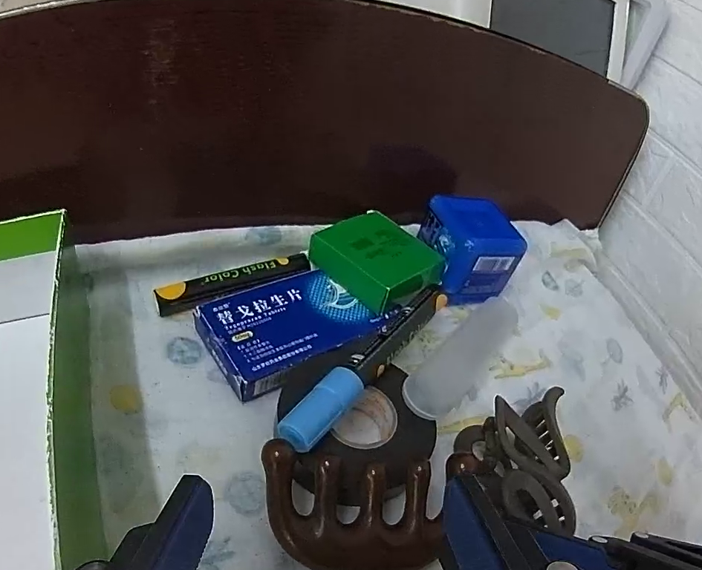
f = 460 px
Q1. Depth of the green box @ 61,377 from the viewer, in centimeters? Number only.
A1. 13.6

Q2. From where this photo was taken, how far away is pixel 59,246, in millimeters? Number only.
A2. 168

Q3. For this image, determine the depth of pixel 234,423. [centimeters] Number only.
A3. 20.1

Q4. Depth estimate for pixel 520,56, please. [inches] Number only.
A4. 10.1

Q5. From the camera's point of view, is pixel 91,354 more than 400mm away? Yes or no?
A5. no

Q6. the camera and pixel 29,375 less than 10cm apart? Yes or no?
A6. no

